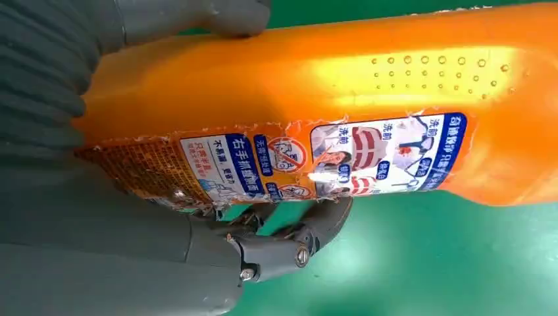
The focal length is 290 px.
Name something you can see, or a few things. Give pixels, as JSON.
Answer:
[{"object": "bottle", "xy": [341, 105]}]

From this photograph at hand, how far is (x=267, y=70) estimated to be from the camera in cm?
11.1
